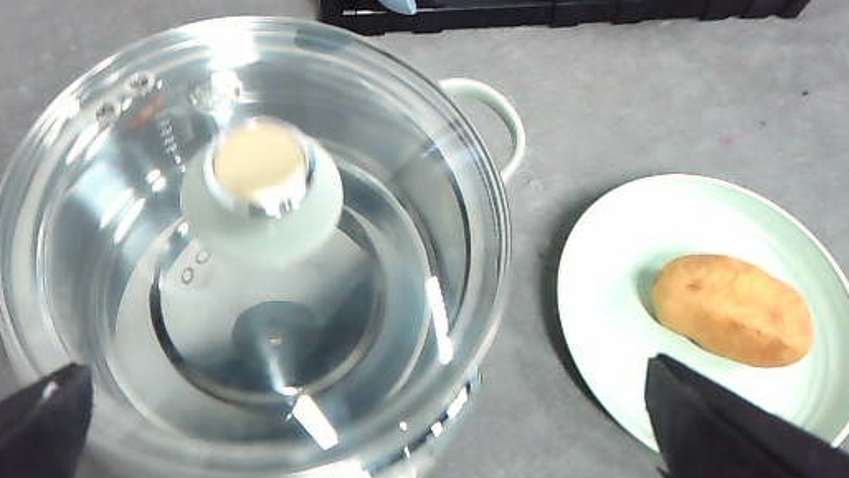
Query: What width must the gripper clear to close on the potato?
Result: 6 cm
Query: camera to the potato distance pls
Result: 46 cm
